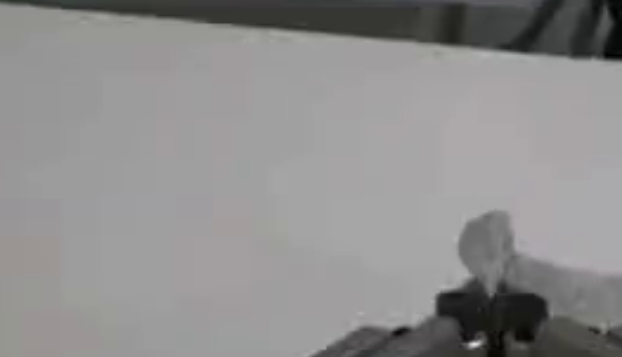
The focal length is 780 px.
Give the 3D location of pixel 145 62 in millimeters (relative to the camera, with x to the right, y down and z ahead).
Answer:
(-93, -67, 467)

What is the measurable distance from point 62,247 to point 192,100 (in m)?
0.13

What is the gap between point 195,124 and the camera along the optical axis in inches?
16.22

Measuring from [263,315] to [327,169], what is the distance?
10.6cm

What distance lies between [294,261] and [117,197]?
0.08 m

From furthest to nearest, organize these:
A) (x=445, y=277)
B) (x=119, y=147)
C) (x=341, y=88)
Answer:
(x=341, y=88)
(x=119, y=147)
(x=445, y=277)

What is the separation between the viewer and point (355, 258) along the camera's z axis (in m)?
0.33

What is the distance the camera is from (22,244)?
32.2cm

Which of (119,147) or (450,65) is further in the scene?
(450,65)

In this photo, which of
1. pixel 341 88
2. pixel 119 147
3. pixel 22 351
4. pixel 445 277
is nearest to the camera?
pixel 22 351

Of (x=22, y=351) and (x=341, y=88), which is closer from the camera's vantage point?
(x=22, y=351)

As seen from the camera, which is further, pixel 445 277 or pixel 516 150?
pixel 516 150

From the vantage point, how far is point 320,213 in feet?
1.17

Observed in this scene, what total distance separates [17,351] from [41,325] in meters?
0.01

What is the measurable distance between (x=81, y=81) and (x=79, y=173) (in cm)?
9.0

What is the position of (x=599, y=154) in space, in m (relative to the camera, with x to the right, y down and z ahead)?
(0.163, -0.013, 0.424)

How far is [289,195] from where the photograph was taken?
36.6 centimetres

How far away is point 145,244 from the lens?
1.074 ft

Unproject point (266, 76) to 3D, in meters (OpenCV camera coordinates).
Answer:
(-0.025, -0.060, 0.465)

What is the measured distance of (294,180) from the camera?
1.232 ft

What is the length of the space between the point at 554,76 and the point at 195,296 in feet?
1.02

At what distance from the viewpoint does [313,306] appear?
30.5cm

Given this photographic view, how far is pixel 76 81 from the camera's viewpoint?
43.9cm
